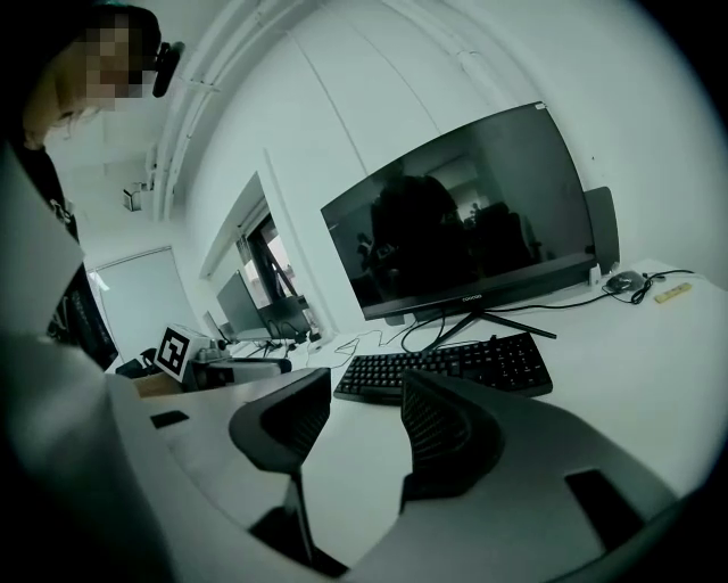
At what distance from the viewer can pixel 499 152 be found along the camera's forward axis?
0.776ft

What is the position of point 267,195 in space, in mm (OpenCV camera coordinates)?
(-547, -518, 833)

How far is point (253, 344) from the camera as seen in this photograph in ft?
4.014

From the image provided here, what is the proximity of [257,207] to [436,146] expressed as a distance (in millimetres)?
1376

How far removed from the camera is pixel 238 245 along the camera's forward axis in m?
1.450

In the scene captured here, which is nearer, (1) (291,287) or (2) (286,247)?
(2) (286,247)

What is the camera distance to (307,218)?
787 mm

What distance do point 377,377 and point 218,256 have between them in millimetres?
2326

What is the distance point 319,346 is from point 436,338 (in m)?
0.525

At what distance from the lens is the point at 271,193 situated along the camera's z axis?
0.818 m

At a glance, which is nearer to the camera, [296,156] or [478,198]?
[478,198]

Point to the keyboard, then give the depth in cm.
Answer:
(449, 370), 29.3 cm

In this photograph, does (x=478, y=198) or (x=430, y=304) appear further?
(x=430, y=304)

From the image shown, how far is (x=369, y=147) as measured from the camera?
0.564 m

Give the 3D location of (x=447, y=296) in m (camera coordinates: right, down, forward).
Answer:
(0.198, 0.023, 0.391)

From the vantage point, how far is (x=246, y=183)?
906mm

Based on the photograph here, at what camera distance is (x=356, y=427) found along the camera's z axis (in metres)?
0.283

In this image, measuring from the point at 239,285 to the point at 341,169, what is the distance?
719 millimetres
